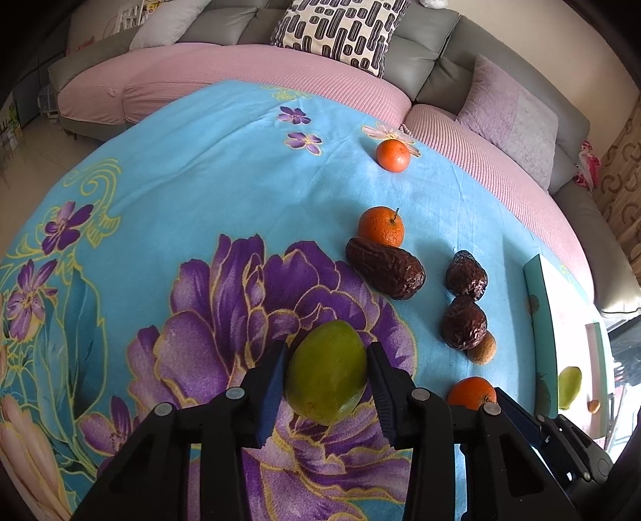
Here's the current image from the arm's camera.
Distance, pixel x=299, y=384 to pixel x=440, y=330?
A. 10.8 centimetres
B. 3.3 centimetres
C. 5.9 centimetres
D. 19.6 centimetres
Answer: A
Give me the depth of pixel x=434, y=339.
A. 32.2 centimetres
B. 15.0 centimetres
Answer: B
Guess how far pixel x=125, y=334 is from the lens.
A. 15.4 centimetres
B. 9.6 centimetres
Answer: B
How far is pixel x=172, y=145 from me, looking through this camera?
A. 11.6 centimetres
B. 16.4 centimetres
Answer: B
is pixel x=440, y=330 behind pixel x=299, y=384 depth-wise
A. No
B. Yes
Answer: B
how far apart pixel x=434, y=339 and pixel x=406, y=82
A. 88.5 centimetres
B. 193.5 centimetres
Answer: A
